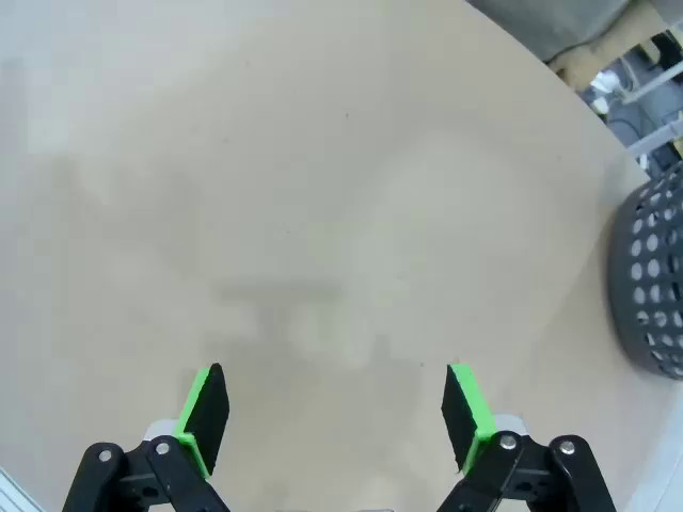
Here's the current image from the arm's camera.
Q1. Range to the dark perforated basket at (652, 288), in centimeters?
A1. Around 22.8 centimeters.

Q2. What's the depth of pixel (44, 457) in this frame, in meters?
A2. Roughly 0.197 meters.

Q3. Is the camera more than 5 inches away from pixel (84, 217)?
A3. Yes.

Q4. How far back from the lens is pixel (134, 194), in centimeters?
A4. It's about 23.2 centimeters away.

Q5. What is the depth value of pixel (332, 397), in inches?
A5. Looks like 9.5 inches.

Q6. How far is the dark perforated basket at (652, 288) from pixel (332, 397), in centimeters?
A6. Best guess: 25.2 centimeters.

